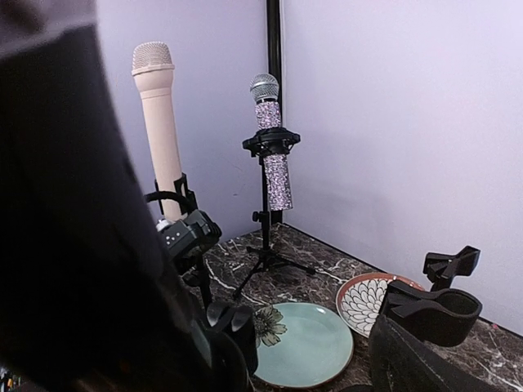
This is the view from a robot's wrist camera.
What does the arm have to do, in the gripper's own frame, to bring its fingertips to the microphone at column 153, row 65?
left: 10.7 cm, up: 9.9 cm and forward: 23.0 cm
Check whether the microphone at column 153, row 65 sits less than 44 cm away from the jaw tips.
yep
